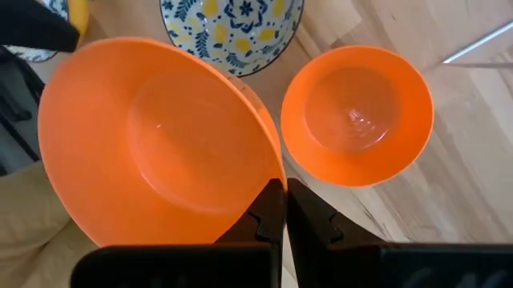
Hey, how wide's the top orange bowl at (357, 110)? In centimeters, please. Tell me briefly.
Somewhere near 12cm.
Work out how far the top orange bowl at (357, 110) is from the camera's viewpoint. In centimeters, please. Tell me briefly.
Depth: 25cm.
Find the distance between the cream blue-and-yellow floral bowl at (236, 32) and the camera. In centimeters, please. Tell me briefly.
Depth: 24cm.
